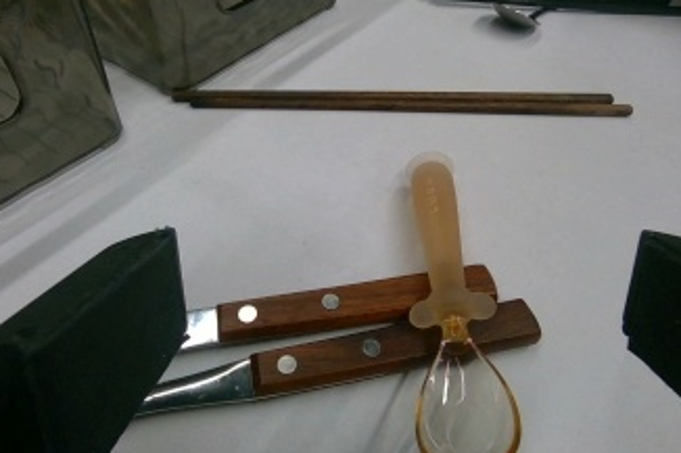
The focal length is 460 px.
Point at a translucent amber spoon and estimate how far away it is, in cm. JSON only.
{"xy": [466, 408], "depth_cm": 12.8}
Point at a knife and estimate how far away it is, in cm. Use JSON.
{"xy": [370, 303], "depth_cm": 15.5}
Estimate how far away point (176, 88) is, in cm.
22.5
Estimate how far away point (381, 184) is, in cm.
20.7
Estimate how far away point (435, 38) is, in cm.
30.1
